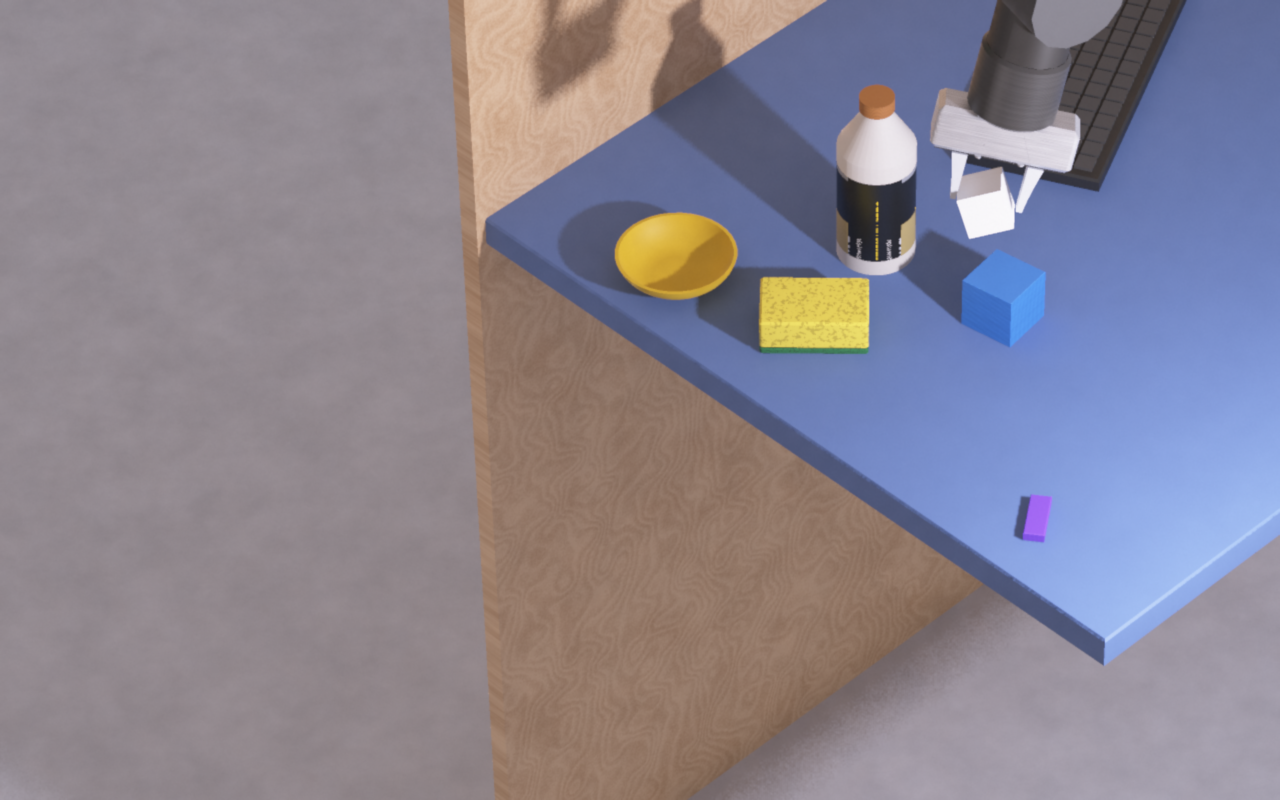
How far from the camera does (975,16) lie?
5029 mm

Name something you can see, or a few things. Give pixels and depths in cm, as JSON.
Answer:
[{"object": "cube", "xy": [1003, 298], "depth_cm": 468.1}, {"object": "sponge", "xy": [814, 315], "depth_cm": 469.3}]

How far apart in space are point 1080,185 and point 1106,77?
0.436 feet

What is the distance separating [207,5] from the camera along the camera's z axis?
6.49 meters

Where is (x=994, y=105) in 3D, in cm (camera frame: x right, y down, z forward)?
(27.4, -22.8, 438.3)

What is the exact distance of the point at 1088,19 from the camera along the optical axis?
4.34m

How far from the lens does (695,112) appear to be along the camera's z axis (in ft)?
16.21

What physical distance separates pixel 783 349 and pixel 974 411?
0.17m

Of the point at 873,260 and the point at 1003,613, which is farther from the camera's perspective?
the point at 1003,613

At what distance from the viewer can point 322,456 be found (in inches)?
233.62

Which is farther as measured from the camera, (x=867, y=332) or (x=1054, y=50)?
(x=867, y=332)

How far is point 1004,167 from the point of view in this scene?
4.87 meters

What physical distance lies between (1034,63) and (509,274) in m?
0.71

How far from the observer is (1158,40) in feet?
16.33

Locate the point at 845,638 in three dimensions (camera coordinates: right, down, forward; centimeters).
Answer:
(20.4, 23.7, 562.9)

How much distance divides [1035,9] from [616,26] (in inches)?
24.83

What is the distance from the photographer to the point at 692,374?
4.72 metres

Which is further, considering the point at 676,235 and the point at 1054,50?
the point at 676,235
